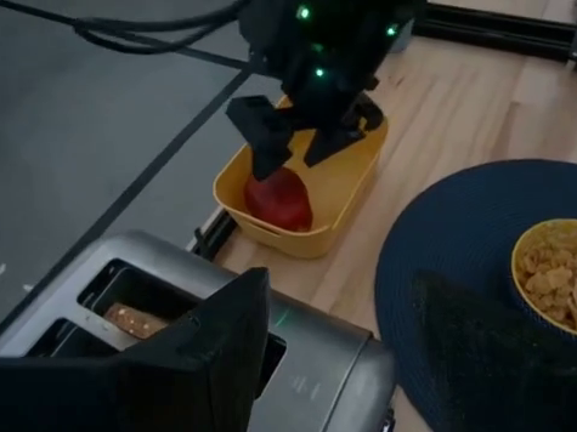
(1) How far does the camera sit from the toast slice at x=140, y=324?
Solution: 22.4cm
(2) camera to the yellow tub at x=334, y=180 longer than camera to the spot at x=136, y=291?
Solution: yes
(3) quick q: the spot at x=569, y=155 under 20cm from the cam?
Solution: no
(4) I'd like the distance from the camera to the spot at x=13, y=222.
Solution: 173.3cm
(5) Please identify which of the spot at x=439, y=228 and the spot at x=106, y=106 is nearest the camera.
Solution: the spot at x=439, y=228
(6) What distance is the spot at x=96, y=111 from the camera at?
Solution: 211.0cm
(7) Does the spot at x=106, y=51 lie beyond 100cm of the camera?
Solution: yes
